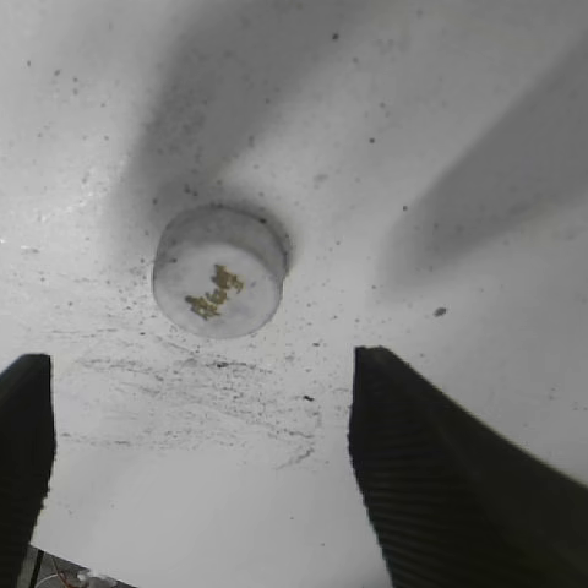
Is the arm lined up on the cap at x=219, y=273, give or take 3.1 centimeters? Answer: Yes.
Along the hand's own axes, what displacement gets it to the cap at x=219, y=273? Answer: 0.4 centimeters to the right, 2.0 centimeters up, 1.6 centimeters forward.
